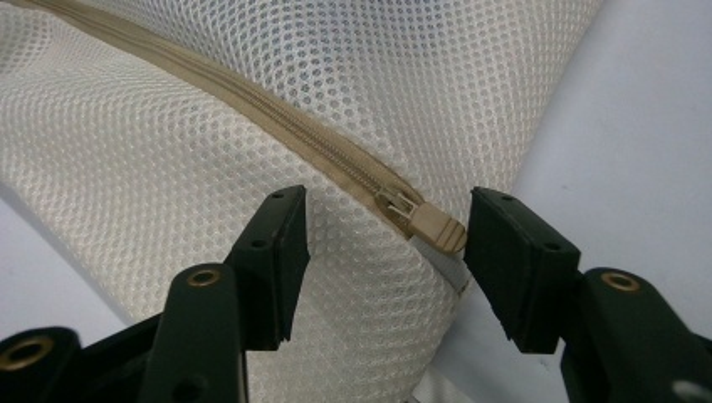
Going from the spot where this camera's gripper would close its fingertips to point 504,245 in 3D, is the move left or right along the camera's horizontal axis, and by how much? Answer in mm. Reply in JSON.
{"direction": "right", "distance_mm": 25}

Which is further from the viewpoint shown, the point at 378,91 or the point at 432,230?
the point at 378,91

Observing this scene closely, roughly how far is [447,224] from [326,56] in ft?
0.239

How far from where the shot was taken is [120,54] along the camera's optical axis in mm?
177

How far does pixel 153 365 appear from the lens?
0.050 metres

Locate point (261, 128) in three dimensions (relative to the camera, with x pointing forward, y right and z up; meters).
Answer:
(0.123, -0.031, 0.025)

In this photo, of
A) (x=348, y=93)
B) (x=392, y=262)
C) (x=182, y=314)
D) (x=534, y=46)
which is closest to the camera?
(x=182, y=314)

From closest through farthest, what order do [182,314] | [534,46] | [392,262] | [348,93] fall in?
[182,314], [392,262], [348,93], [534,46]

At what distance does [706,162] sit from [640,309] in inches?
5.01

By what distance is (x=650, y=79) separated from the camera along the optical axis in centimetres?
16.3

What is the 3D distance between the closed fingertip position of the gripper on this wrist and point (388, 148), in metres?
0.025

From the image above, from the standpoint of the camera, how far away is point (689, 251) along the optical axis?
129 millimetres

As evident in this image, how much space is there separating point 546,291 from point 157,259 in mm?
118

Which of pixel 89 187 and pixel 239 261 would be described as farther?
pixel 89 187

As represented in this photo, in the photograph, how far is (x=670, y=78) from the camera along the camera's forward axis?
0.534 feet

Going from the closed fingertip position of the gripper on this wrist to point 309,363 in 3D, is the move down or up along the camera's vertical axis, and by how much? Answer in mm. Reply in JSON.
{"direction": "down", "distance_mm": 37}

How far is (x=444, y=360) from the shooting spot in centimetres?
12.3

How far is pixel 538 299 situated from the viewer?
0.073m

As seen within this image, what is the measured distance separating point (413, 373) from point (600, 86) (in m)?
0.153

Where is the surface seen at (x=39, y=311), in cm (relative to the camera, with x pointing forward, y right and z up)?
(13.7, -11.9, -4.1)

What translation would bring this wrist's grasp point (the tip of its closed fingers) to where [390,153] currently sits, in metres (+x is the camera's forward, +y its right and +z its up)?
(0.001, 0.002, 0.023)

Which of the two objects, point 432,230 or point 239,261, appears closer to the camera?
point 239,261

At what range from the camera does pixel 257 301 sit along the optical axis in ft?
0.237

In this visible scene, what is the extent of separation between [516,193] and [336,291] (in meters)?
0.081

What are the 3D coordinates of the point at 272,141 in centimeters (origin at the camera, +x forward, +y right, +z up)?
(11.8, -2.6, 2.0)

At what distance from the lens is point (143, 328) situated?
0.065m

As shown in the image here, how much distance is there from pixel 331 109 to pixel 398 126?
0.023 metres
